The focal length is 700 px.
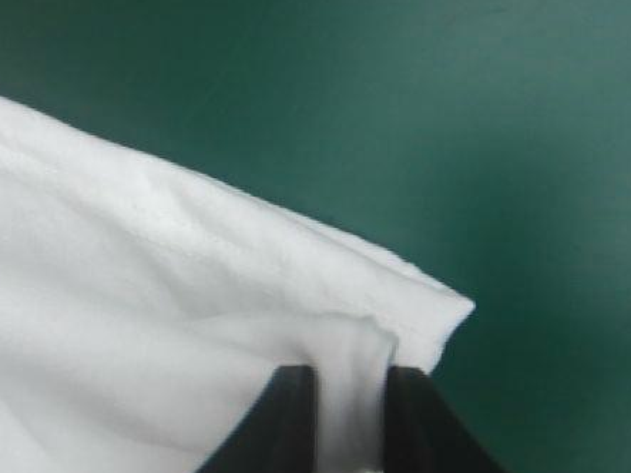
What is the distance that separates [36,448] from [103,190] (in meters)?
0.062

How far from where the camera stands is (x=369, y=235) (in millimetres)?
167

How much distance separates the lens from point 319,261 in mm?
152

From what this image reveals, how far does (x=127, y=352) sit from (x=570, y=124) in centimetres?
10.9

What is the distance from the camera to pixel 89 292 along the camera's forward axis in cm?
16.1

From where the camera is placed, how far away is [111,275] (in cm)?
16.1

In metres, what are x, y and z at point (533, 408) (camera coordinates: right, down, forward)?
(0.050, 0.039, 0.160)

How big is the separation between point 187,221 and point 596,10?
0.327 feet

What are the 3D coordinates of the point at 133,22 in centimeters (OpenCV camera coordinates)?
(-4.5, -5.4, 17.8)

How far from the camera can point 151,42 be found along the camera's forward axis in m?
0.177

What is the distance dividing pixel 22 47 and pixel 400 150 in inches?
4.00

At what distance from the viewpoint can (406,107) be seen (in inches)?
6.41

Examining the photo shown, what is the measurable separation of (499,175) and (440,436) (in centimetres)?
8.0

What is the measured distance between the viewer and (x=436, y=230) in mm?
162

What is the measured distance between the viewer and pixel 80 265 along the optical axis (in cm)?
16.2

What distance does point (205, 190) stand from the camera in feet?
0.519

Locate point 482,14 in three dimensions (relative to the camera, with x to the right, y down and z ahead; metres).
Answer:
(0.037, -0.050, 0.157)

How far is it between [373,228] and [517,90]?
4.5 centimetres
